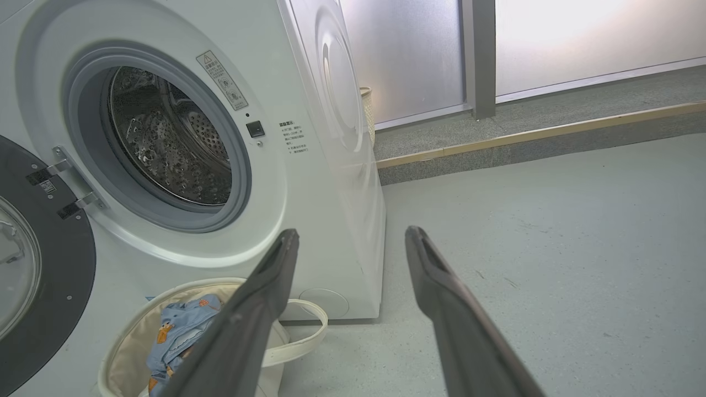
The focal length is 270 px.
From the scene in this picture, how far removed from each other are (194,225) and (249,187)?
6.63 inches

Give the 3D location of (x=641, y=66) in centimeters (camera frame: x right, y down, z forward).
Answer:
(124.0, -56.4, 109.0)

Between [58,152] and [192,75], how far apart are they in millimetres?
340

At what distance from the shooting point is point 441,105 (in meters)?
1.320

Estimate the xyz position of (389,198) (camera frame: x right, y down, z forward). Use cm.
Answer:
(14.5, 0.5, 104.4)

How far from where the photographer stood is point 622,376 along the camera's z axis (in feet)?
1.360

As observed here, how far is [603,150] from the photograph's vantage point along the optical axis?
95.7 centimetres

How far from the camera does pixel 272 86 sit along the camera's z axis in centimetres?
35.1

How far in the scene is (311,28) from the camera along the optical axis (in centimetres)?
40.0

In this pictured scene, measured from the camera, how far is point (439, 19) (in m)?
1.138

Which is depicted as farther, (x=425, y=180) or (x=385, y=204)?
(x=425, y=180)

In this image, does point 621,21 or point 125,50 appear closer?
point 125,50

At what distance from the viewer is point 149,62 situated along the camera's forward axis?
367 millimetres

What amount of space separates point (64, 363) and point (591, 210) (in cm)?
159.1

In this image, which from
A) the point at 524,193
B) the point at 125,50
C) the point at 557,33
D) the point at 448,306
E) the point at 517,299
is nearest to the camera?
the point at 448,306

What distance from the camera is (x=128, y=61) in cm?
37.0

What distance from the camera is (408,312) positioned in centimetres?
61.8

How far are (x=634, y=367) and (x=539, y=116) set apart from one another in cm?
90.9

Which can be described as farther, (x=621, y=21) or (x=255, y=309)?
(x=621, y=21)

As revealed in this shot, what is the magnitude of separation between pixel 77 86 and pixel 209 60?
243 millimetres

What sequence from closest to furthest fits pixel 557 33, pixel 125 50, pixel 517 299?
pixel 125 50 < pixel 517 299 < pixel 557 33

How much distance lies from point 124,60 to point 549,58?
144.4 cm

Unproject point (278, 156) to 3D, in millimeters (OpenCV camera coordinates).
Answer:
(-112, -64, 418)
